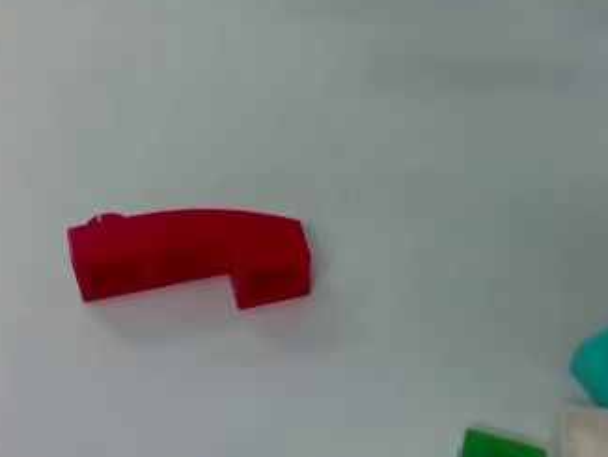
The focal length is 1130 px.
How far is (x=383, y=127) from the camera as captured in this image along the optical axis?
0.262 metres

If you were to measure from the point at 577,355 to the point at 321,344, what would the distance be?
0.051 metres

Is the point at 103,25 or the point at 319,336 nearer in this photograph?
the point at 319,336

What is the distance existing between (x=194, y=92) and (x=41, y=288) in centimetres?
6.2

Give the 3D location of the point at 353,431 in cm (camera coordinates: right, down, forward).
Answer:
(1.0, 3.9, 21.8)

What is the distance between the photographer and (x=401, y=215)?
0.247m

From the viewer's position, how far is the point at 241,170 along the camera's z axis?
254mm

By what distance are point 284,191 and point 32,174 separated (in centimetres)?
5.6

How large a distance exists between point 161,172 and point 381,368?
68 mm

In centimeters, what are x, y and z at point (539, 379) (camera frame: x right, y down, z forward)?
(4.7, 3.0, 22.4)

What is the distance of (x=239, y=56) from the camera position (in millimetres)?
274

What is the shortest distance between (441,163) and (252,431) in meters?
0.078

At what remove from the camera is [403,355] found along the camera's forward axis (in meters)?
0.227

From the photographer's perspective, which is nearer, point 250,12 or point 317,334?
point 317,334

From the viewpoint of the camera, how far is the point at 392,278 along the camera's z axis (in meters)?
0.238

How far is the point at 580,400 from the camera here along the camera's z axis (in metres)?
0.222

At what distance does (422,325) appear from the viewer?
0.759ft

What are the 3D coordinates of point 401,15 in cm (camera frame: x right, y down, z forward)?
(2.5, -5.3, 28.3)

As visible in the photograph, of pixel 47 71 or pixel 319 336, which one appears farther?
pixel 47 71

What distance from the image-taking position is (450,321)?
0.761ft

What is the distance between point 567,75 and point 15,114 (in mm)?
131
